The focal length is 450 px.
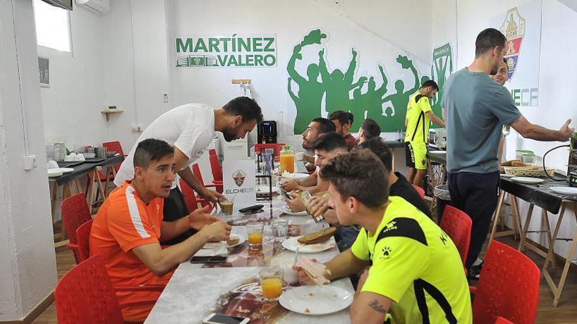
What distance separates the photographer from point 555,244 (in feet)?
14.4

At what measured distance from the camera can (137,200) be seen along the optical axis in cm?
216

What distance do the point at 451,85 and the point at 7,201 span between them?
3.26m

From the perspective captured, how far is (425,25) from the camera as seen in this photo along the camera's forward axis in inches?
329

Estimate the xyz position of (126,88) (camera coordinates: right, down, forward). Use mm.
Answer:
(-2870, -1304, 8000)

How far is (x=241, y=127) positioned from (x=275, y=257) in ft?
4.41

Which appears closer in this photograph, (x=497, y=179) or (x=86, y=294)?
(x=86, y=294)

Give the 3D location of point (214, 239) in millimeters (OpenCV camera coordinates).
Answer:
(-363, 381, 2199)

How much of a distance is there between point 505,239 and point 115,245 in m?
4.39

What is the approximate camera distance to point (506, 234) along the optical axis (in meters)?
5.04

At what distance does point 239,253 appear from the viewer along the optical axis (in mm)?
2156

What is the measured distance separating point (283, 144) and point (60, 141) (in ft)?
11.2

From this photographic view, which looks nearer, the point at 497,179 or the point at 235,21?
the point at 497,179

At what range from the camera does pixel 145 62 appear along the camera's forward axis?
26.2 feet

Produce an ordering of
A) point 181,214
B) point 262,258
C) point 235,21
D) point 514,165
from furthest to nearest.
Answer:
point 235,21 > point 514,165 > point 181,214 > point 262,258

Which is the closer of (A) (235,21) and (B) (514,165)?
(B) (514,165)

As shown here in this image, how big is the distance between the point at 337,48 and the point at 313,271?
23.4 feet

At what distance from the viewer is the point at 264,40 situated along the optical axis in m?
8.30

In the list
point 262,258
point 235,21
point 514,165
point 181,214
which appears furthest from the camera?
point 235,21

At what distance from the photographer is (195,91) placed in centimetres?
842

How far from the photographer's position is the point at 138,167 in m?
2.25

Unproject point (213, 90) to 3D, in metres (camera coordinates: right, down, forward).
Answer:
(-1.40, -1.35, 8.42)

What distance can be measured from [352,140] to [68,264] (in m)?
3.28
